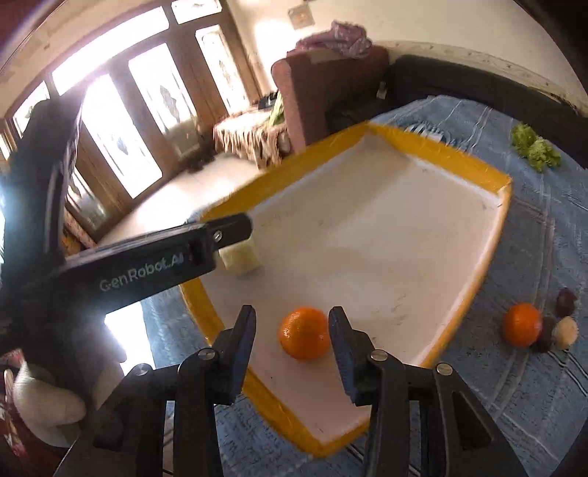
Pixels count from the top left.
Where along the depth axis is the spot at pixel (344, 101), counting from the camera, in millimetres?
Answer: Roughly 1166 mm.
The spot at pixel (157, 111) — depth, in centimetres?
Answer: Roughly 201.4 cm.
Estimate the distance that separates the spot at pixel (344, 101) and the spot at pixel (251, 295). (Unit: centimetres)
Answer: Roughly 145.1 cm.
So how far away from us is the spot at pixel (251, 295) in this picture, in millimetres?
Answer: Roughly 188 mm.
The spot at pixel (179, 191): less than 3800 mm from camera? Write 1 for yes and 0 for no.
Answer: 1
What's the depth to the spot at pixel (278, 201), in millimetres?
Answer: Roughly 257 mm.
